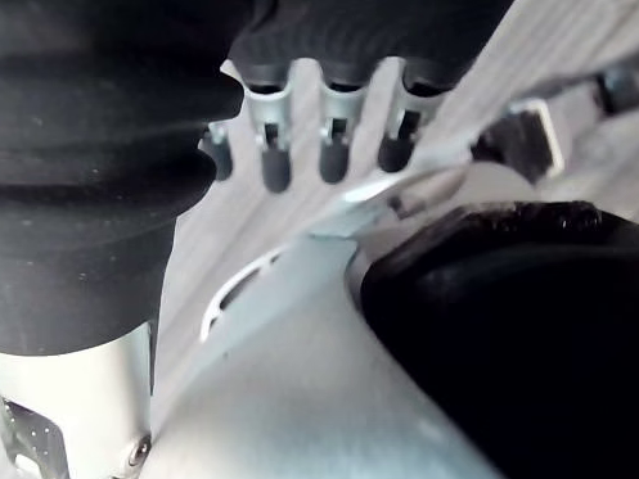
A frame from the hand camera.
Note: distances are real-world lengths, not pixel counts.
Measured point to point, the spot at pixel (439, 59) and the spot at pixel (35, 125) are 0.080 m apart.
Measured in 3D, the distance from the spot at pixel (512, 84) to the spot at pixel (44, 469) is 0.570 m.
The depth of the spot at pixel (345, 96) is 0.149 m.
